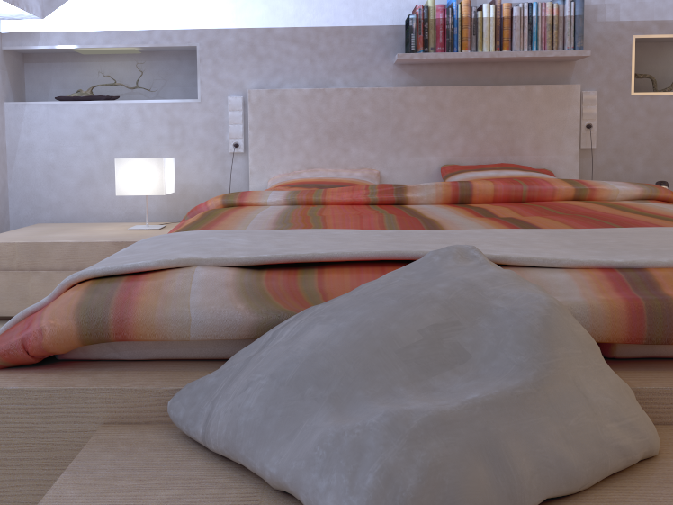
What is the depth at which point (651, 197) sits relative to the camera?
303 centimetres

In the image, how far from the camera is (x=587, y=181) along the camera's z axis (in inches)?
124

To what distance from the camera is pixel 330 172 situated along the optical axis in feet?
13.0

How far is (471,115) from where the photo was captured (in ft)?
13.1

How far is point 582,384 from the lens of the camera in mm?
976

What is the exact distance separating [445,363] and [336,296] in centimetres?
29

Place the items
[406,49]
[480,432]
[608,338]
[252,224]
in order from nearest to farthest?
[480,432]
[608,338]
[252,224]
[406,49]

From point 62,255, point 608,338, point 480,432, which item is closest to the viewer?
point 480,432

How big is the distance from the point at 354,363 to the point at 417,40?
311cm

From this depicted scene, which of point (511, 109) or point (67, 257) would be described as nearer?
point (67, 257)

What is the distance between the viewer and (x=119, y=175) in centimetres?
356

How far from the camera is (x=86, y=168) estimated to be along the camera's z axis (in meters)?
4.09

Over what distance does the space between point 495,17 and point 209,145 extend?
155 cm

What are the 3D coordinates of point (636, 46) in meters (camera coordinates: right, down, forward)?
(1.61, -1.11, 4.34)

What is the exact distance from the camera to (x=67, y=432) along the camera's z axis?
1.14m

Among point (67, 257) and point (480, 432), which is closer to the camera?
point (480, 432)

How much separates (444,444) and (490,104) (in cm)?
333

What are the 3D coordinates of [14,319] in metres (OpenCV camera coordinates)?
(-0.55, 0.11, 1.34)

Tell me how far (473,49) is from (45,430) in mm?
3176

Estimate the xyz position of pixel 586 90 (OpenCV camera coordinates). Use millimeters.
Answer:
(1258, -819, 4072)

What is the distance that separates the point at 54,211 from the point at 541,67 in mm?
2615

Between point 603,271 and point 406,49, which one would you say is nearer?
point 603,271

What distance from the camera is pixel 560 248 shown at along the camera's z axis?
1.46m
